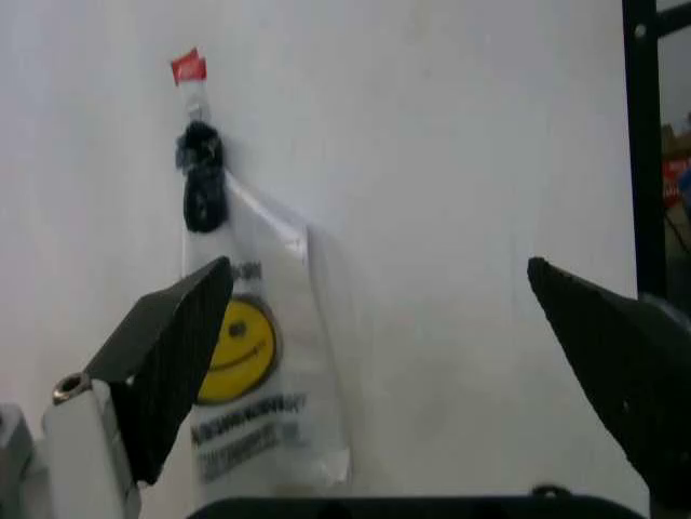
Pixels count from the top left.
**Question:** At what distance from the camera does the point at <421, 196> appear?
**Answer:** 17.1 in

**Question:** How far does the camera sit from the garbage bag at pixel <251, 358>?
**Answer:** 20.4 in

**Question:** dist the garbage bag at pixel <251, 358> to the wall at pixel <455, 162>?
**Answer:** 13.7 in

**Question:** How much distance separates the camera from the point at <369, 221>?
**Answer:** 18.1 in

